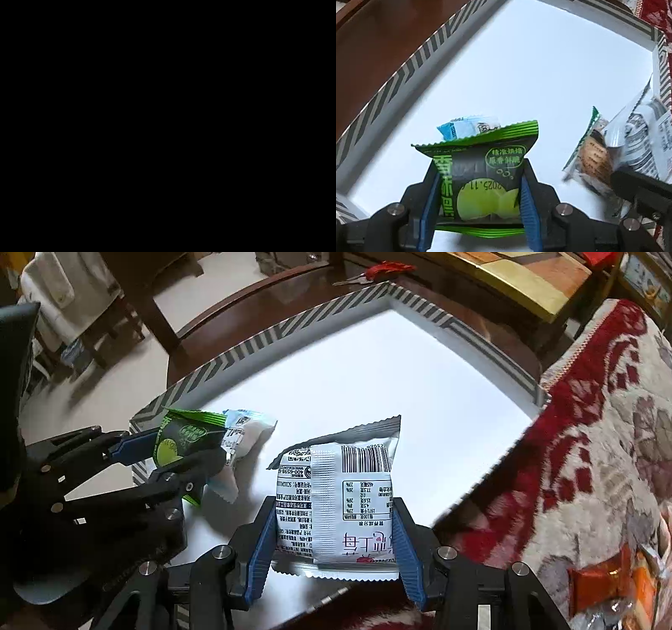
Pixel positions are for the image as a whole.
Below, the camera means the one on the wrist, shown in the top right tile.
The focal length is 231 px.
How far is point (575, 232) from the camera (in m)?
0.063
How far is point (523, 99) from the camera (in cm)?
20.2
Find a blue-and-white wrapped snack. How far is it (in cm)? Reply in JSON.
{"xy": [469, 128], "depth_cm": 15.3}
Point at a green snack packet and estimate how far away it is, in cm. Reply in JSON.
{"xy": [478, 174], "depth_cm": 9.8}
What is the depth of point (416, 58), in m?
0.185
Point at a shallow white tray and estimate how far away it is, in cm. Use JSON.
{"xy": [444, 38], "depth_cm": 21.0}
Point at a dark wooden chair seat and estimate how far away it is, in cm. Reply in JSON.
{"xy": [362, 42], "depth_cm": 25.0}
